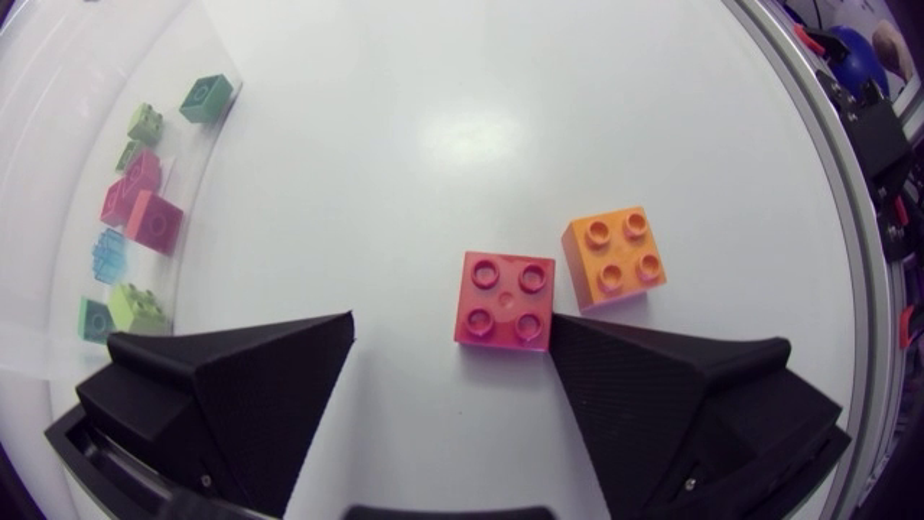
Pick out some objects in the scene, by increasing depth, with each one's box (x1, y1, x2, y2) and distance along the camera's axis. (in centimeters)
- pink toy brick: [455, 251, 554, 351], 10.5 cm
- orange toy brick: [562, 207, 666, 311], 10.6 cm
- teal toy brick: [179, 74, 232, 123], 16.5 cm

